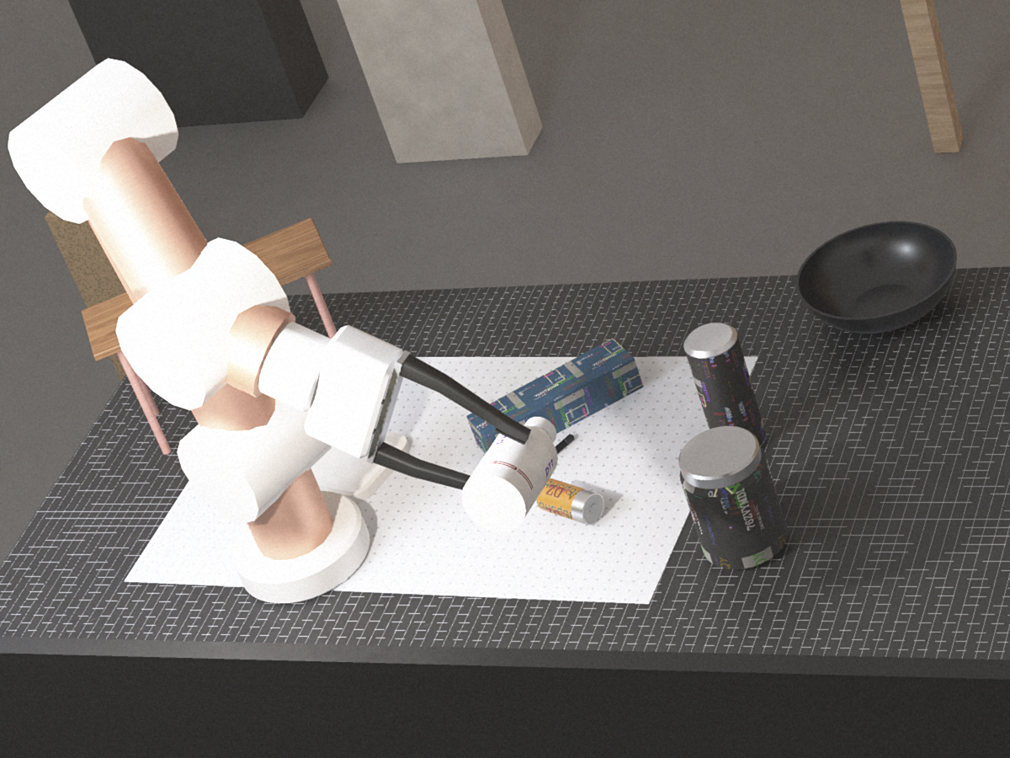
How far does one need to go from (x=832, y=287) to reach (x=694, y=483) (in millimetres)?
426

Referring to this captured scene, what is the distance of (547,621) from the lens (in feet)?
8.21

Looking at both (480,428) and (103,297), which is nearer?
(480,428)

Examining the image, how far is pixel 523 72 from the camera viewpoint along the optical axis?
186.28 inches

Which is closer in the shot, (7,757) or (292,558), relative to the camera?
(7,757)

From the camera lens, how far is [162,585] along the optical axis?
271.8cm

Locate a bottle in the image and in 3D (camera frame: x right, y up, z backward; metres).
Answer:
(511, 477), at (0.005, -0.084, -2.243)

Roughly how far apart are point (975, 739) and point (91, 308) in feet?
4.13

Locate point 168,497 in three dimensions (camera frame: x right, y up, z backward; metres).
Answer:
(-0.361, -0.127, -2.839)

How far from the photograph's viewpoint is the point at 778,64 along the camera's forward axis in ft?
15.58

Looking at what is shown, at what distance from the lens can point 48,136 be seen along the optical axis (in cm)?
235.7

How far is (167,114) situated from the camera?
2.42 m

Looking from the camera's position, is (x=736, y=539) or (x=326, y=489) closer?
(x=736, y=539)

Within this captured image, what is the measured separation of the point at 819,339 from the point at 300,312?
65.1 cm

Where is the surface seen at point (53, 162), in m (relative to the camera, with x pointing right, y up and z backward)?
(-0.406, 0.195, -2.378)

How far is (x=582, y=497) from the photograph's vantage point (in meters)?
2.58

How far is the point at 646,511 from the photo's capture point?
2588 millimetres

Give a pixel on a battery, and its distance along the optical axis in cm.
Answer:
(571, 502), 258.6 cm

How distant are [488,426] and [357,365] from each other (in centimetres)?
44.4
